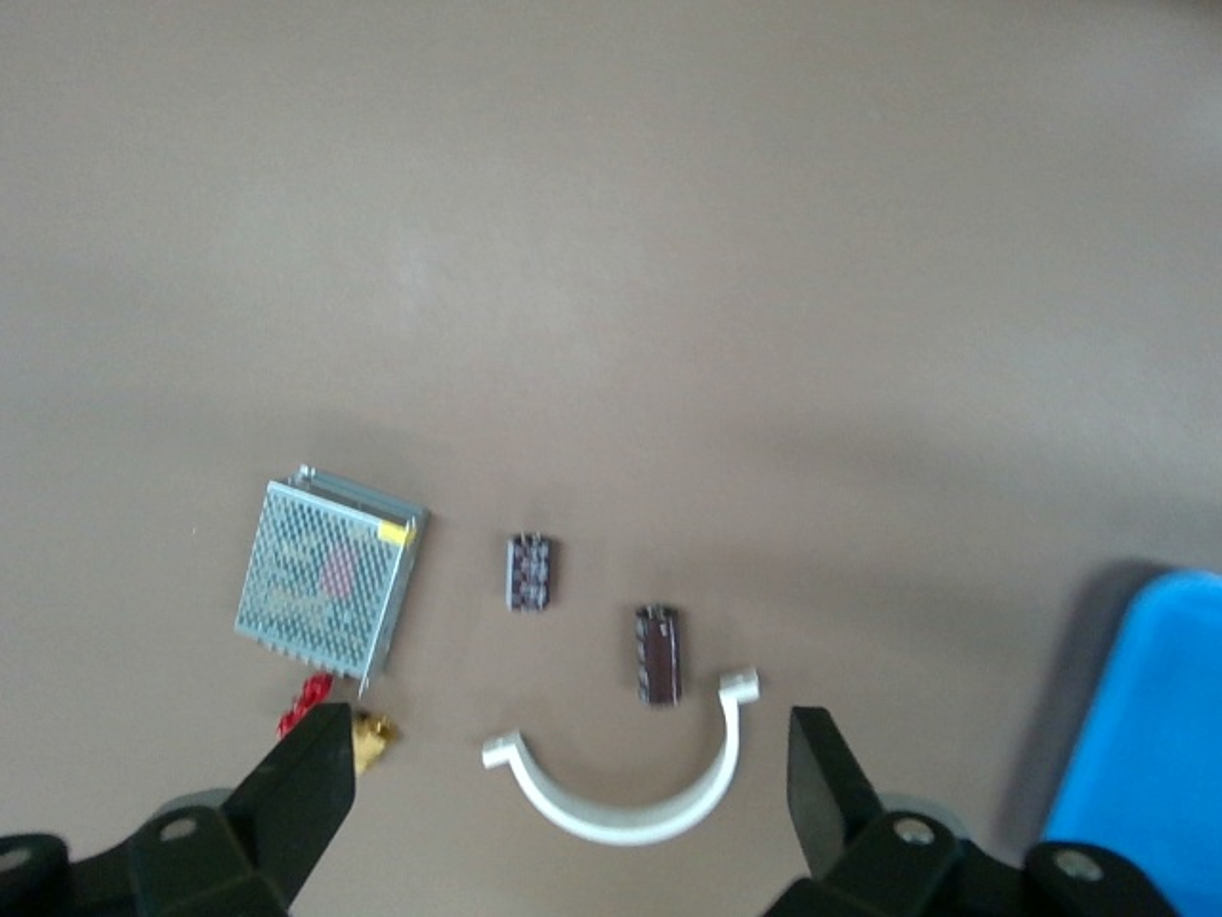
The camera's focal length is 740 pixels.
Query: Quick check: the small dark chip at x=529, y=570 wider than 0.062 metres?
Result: no
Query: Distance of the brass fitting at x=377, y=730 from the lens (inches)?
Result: approximately 20.9 inches
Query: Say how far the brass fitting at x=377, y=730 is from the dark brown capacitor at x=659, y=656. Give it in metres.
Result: approximately 0.215 metres
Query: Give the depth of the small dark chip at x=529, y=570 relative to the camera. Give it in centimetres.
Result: approximately 49.2 centimetres
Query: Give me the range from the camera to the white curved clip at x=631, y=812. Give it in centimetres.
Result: approximately 53.1 centimetres
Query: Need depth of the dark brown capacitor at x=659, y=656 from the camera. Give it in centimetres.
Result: approximately 49.2 centimetres
